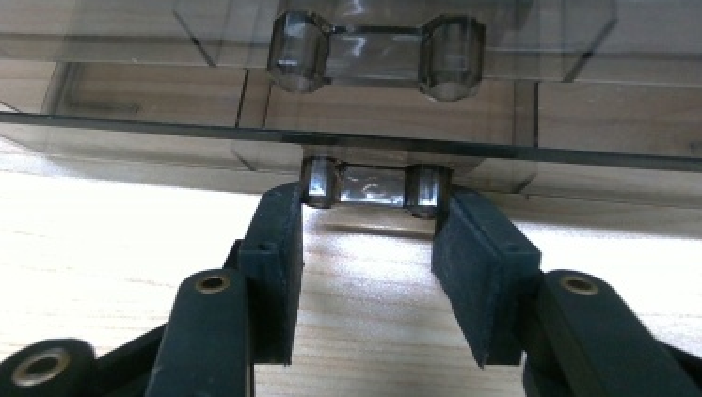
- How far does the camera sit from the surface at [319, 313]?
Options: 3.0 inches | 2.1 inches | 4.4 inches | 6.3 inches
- 4.4 inches
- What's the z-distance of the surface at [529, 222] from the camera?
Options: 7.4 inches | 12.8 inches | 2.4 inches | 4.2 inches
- 4.2 inches
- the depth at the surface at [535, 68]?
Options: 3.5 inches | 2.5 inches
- 2.5 inches
